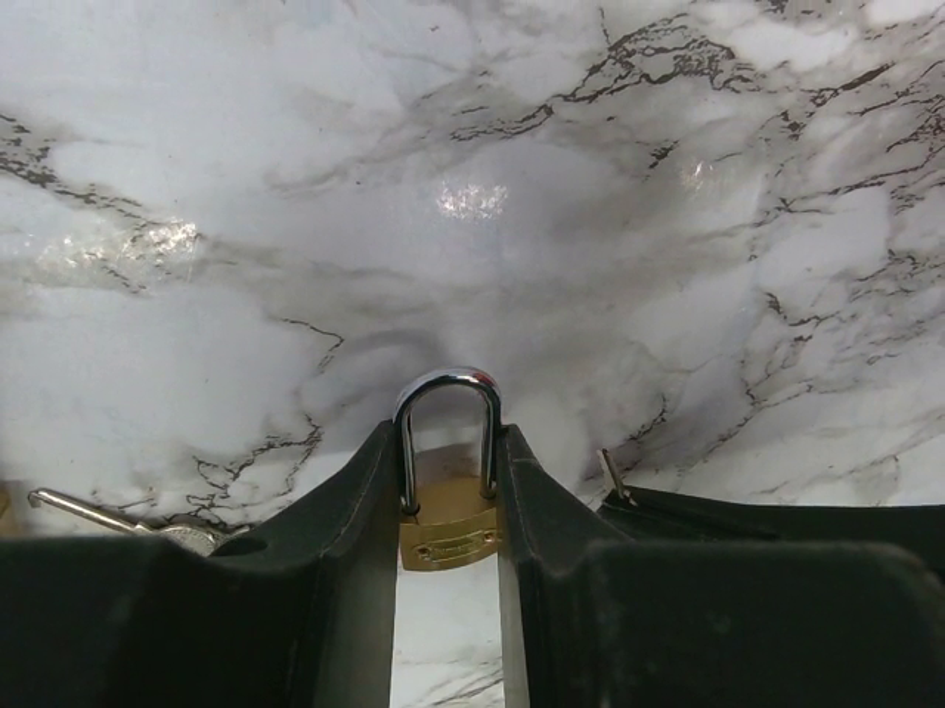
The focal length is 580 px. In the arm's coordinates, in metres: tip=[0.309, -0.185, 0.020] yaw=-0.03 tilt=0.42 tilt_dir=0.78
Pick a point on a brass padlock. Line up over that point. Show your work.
Brass padlock: pixel (448, 516)
Where the gripper would land: (444, 417)
Error right in the image: about -0.003 m
Error up in the image: about -0.021 m
Image right, in the arm's axes = (cos(yaw), sin(yaw)) = (cos(-0.03), sin(-0.03)) = (1.000, -0.030)
Image up, in the arm's axes = (-sin(yaw), cos(yaw)) = (0.030, 1.000)
Move = error right * image right + error up * image up = -0.003 * (1.000, -0.030) + (-0.021) * (0.030, 1.000) = (-0.004, -0.021) m
Target = tip + move = (0.309, -0.185) + (-0.004, -0.021) = (0.305, -0.206) m
Distance to move = sqrt((-0.004)^2 + (-0.021)^2) = 0.021 m
Lined up to begin with (within 0.02 m)? 0.021 >= 0.02, so no
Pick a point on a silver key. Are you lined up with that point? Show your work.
Silver key: pixel (112, 522)
Where the gripper would land: (444, 417)
Error right in the image: about -0.085 m
Error up in the image: about -0.013 m
Image right, in the arm's axes = (cos(yaw), sin(yaw)) = (cos(-0.03), sin(-0.03)) = (1.000, -0.030)
Image up, in the arm's axes = (-sin(yaw), cos(yaw)) = (0.030, 1.000)
Move = error right * image right + error up * image up = -0.085 * (1.000, -0.030) + (-0.013) * (0.030, 1.000) = (-0.085, -0.010) m
Target = tip + move = (0.309, -0.185) + (-0.085, -0.010) = (0.224, -0.195) m
Distance to move = sqrt((-0.085)^2 + (-0.010)^2) = 0.086 m
Lined up (within 0.02 m)? 0.086 >= 0.02, so no
